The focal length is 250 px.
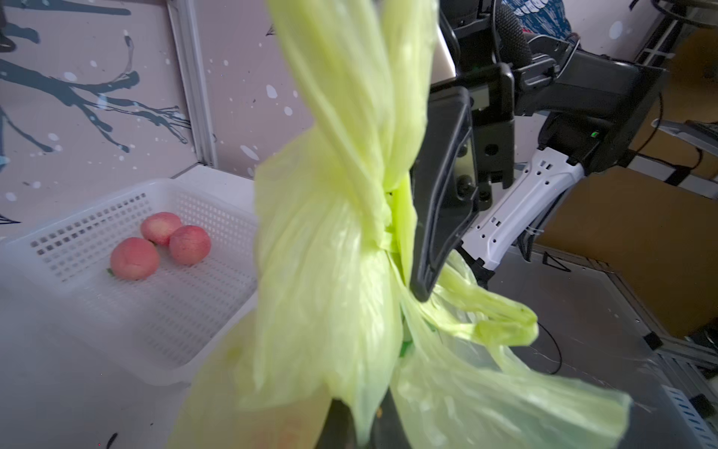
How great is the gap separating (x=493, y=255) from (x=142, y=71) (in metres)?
0.868

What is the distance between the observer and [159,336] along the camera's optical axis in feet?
1.261

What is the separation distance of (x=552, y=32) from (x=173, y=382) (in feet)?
2.701

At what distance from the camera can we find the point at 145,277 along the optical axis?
0.448 metres

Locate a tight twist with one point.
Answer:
(382, 217)

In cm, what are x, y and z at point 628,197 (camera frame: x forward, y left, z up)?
(66.5, -71.8, 5.4)

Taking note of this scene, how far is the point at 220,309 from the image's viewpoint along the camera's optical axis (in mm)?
435

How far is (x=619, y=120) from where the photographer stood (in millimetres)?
314

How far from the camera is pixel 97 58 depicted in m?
0.518

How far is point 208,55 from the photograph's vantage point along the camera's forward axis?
0.675 metres

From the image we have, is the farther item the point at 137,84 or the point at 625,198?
the point at 625,198

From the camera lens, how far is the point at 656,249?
715 millimetres

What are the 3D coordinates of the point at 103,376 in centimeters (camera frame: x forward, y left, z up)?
(33.9, 34.2, -19.8)

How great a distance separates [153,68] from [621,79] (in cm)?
90.5

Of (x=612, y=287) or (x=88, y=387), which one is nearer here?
(x=88, y=387)

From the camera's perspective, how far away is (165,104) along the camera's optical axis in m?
0.691

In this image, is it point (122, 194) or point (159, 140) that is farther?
point (159, 140)

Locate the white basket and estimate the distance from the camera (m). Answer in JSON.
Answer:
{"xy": [175, 311], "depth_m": 0.418}

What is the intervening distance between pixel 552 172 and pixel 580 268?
0.537 m
